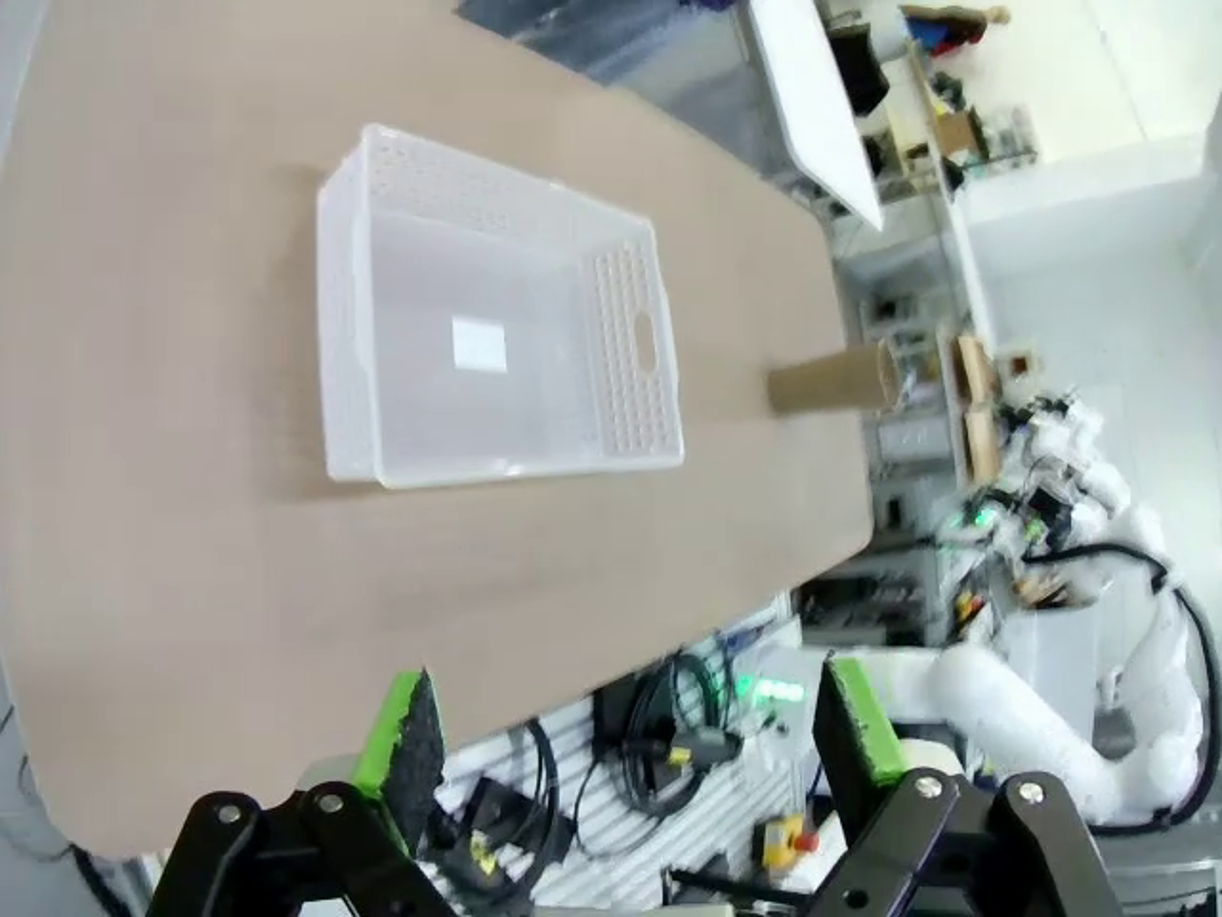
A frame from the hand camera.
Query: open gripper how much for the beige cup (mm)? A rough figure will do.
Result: 69
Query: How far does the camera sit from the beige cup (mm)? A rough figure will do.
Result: 787
